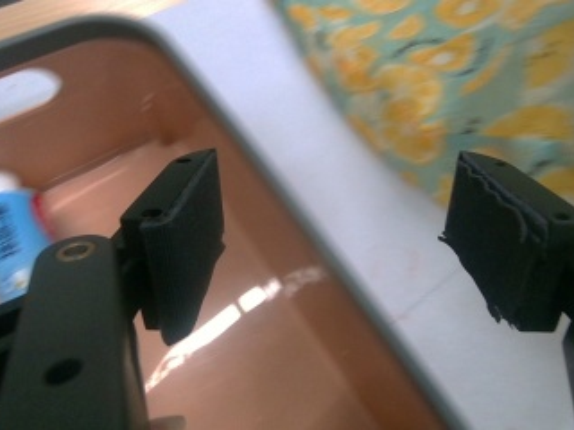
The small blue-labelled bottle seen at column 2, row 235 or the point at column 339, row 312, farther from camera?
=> small blue-labelled bottle seen at column 2, row 235
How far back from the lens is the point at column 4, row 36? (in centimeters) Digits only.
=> 32.5
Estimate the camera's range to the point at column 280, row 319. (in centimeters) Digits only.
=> 21.5
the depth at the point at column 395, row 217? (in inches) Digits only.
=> 9.6
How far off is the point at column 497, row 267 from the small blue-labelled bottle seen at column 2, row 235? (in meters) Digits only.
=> 0.221
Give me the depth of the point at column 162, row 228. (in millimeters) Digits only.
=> 79
